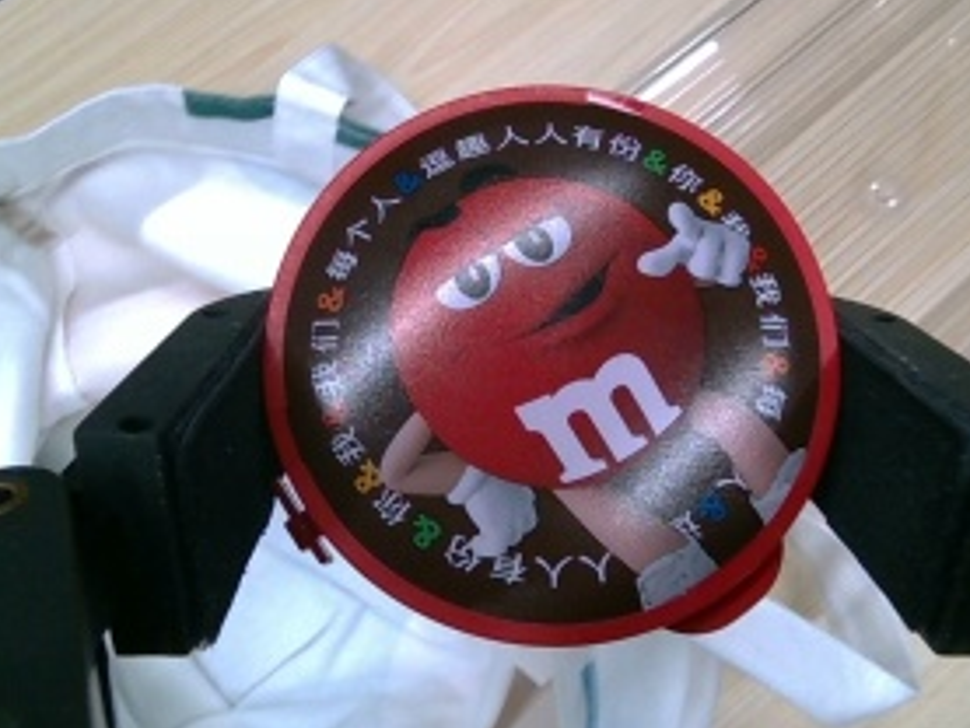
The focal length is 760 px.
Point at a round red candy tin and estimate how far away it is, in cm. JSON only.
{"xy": [555, 369], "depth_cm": 7.9}
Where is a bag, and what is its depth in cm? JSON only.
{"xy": [117, 218], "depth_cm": 29.8}
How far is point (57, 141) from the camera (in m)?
0.258
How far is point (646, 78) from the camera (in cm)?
34.4
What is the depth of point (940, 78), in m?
0.337
